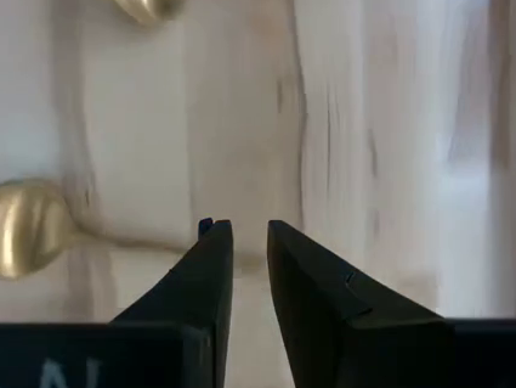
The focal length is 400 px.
[INFO] left/right shift for the gold spoon at (16, 228): 9.6 cm to the left
[INFO] the gold spoon at (16, 228) camera depth: 16.5 cm
